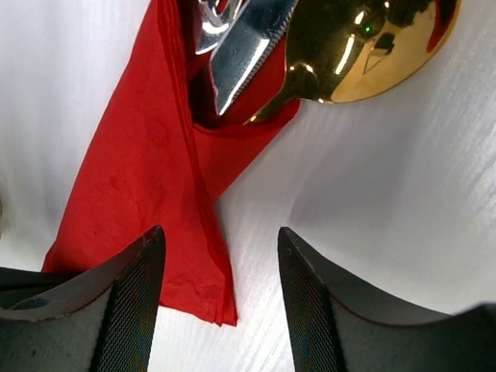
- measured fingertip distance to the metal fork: 8 cm
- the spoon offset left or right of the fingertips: 4 cm right
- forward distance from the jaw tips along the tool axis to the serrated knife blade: 3 cm
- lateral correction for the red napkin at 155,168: left
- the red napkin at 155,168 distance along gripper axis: 2 cm
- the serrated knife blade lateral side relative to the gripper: right
